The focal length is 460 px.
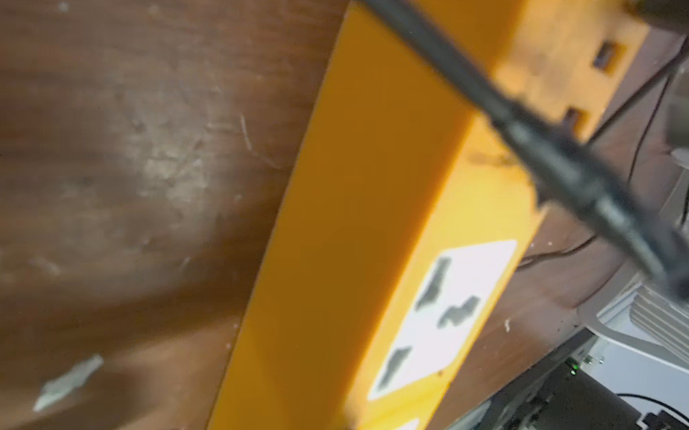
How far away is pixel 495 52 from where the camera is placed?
0.236ft

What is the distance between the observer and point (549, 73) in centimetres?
8.3

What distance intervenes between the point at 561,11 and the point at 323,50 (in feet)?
0.129

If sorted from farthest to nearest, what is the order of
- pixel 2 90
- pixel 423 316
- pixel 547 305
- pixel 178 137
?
pixel 547 305
pixel 423 316
pixel 178 137
pixel 2 90

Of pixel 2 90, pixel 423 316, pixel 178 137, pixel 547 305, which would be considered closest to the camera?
pixel 2 90

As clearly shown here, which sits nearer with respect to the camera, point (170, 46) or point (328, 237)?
point (170, 46)

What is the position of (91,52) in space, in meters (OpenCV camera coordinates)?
(-0.036, -0.022, 0.058)

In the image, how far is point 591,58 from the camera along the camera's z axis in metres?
0.092

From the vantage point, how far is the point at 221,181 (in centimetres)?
8.5

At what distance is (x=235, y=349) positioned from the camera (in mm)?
109

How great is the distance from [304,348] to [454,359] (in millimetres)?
45

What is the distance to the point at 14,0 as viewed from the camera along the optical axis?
4.9cm

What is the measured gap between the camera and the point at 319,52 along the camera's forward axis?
89 millimetres

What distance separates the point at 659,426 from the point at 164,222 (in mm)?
405

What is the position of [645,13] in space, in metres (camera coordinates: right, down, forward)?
(0.053, -0.035, 0.093)

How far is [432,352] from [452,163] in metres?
0.049

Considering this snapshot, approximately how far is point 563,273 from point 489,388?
8.5 cm

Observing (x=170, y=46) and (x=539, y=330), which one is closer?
(x=170, y=46)

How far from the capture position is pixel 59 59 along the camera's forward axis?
5.6 centimetres

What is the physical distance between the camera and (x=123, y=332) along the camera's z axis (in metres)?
0.086

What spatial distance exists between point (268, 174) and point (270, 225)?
0.012 meters

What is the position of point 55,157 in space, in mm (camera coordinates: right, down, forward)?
(-43, -8, 61)
